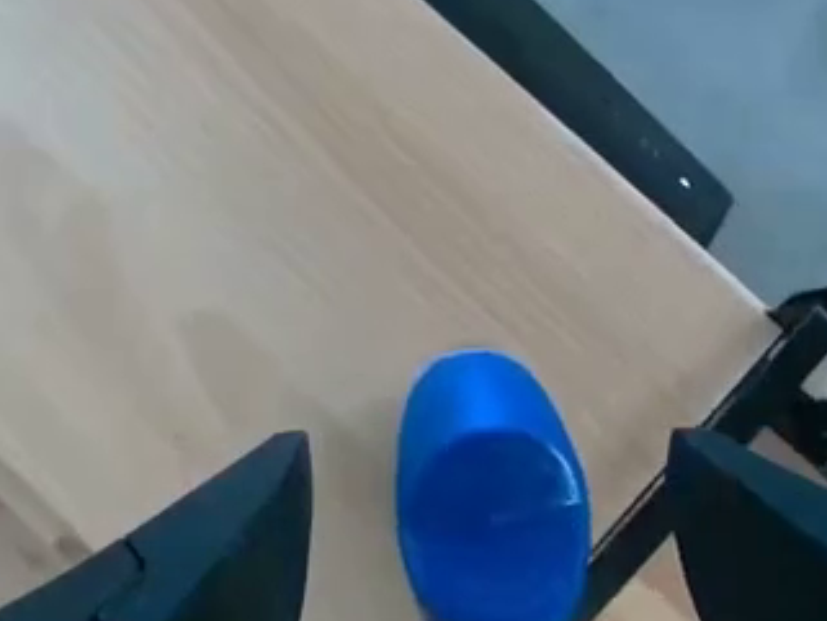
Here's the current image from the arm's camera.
Is my end effector aligned on the blue lid at (x=490, y=477) inside 1.4 cm?
Answer:
Nope.
At what distance from the camera does the blue lid at (x=490, y=477) appear? Answer in cm. Roughly is fine. Leave out the unit.
Answer:
17
